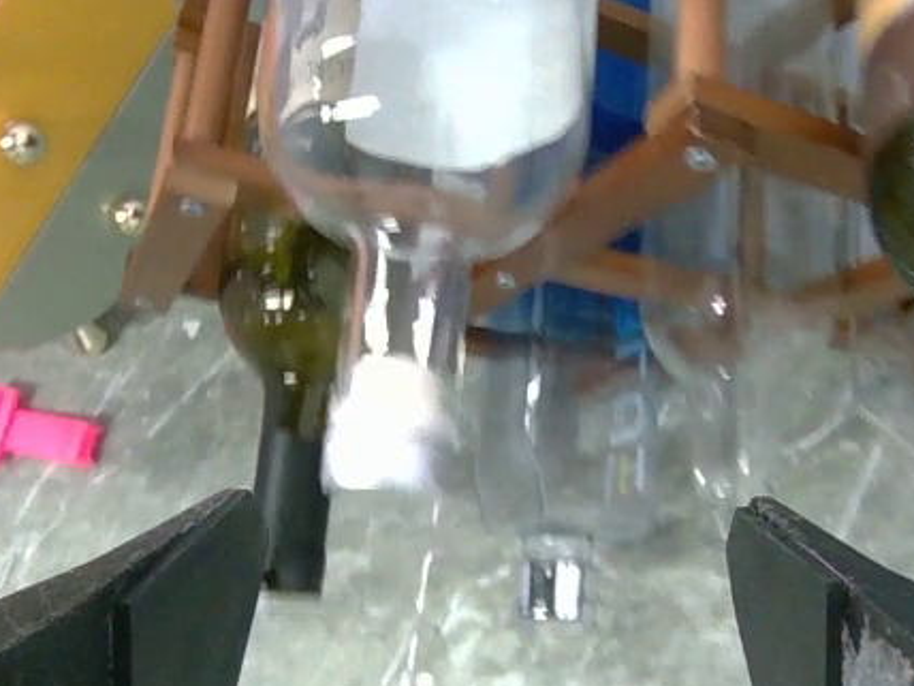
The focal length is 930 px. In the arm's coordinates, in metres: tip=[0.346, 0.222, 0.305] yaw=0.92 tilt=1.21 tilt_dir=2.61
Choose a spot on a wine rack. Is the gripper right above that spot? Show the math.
Wine rack: pixel (718, 129)
Where the gripper would land: (729, 644)
Offset right in the image: about 0.034 m
Offset up in the image: about 0.109 m
Image right, in the arm's axes = (cos(yaw), sin(yaw)) = (cos(0.92), sin(0.92)) = (0.606, 0.796)
Image up, in the arm's axes = (-sin(yaw), cos(yaw)) = (-0.796, 0.606)
Move = offset right * image right + offset up * image up = 0.034 * (0.606, 0.796) + 0.109 * (-0.796, 0.606) = (-0.066, 0.093) m
Goal = tip + move = (0.346, 0.222) + (-0.066, 0.093) = (0.280, 0.315) m
Length of the move = sqrt((-0.066)^2 + 0.093^2) = 0.114 m
Lined up (within 0.02 m)? 0.114 >= 0.02, so no
